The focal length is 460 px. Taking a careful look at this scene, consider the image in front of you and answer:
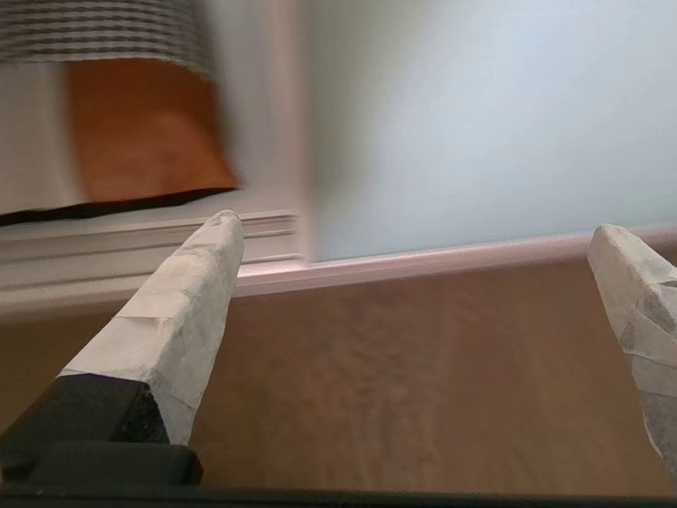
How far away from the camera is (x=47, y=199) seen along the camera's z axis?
1.961ft

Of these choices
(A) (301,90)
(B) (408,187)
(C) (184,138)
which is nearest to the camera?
(A) (301,90)

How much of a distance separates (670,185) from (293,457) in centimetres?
63.4

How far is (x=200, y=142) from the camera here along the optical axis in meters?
0.621

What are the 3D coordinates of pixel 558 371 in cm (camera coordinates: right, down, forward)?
(36.4, 19.5, 72.6)

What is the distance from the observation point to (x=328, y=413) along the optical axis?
68.2cm

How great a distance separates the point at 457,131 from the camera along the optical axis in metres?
0.376

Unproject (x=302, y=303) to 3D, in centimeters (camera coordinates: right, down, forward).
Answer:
(-5.6, 7.9, 73.9)

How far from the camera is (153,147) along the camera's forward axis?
611 millimetres

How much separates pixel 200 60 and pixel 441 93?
19.12 inches

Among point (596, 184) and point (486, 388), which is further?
point (486, 388)

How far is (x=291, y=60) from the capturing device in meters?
0.279

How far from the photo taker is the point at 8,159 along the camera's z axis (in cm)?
58.1

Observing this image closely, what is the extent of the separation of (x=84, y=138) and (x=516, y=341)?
694 millimetres

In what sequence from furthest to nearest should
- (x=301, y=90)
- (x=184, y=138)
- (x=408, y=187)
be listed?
(x=184, y=138)
(x=408, y=187)
(x=301, y=90)

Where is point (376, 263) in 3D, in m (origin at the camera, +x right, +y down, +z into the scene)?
(0.059, 0.014, 0.698)

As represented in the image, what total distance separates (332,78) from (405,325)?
0.508 meters

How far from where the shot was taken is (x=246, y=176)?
2.364 feet

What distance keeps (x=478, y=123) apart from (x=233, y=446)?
0.546 meters

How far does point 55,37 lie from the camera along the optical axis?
62.9 cm

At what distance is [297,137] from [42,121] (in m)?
0.416

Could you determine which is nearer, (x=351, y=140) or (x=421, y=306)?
(x=351, y=140)
